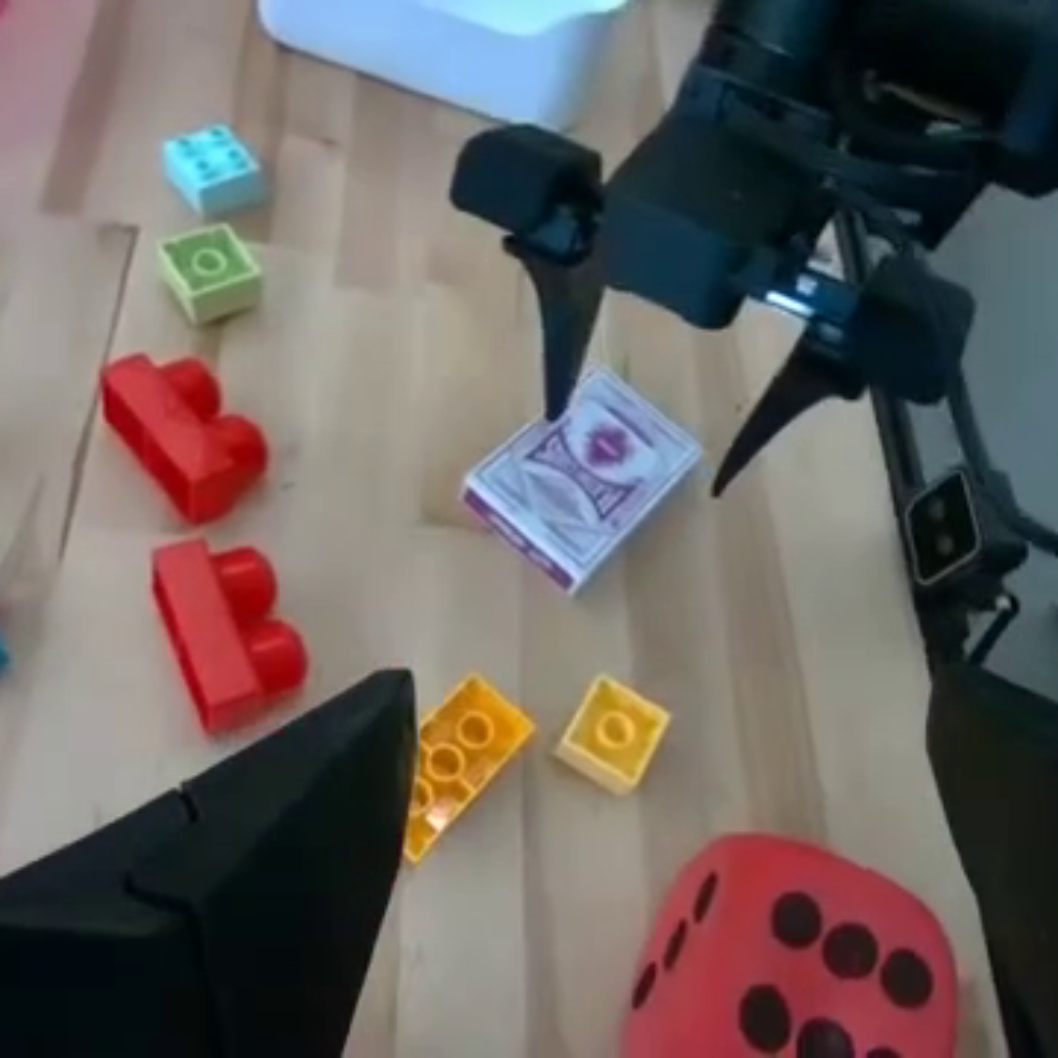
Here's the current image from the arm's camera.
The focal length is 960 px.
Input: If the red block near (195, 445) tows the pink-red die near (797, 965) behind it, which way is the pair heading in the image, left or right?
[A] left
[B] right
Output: A
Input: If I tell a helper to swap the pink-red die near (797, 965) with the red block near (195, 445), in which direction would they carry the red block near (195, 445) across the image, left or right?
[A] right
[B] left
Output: A
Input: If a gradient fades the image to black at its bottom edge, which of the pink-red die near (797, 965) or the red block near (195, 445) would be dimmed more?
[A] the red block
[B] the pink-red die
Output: B
